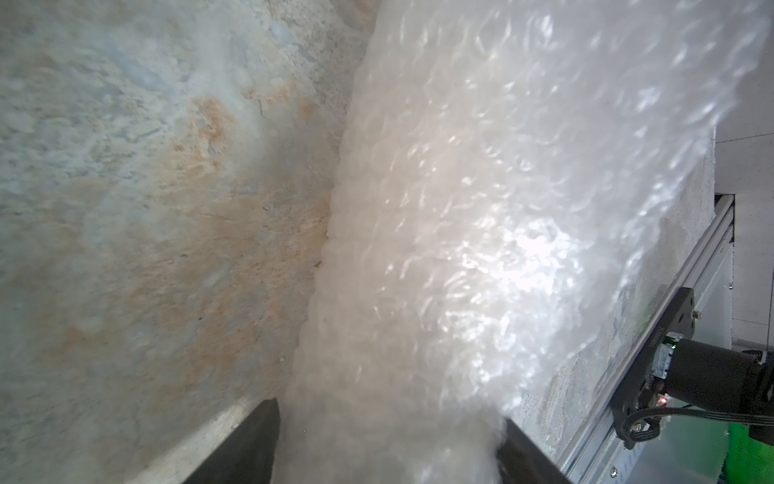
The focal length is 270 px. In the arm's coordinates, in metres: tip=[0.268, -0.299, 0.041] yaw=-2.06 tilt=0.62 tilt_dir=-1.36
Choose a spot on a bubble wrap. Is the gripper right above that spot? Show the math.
Bubble wrap: at (533, 116)
Going straight down, the gripper lands at: (343, 357)
Gap right in the picture ~ 0.015 m
Gap up in the picture ~ 0.080 m
Picture right, in the arm's axes = (cos(yaw), sin(yaw)) = (cos(-2.06), sin(-2.06)) = (-0.470, -0.883)
Picture up, in the arm's axes = (-sin(yaw), cos(yaw)) = (0.883, -0.470)
Move = gap right * picture right + gap up * picture up = 0.015 * (-0.470, -0.883) + 0.080 * (0.883, -0.470) = (0.064, -0.051) m
Target = tip + move = (0.268, -0.299) + (0.064, -0.051) = (0.332, -0.350) m
Distance to move = sqrt(0.064**2 + (-0.051)**2) = 0.082 m
Lined up (within 0.02 m)? 0.082 >= 0.02, so no
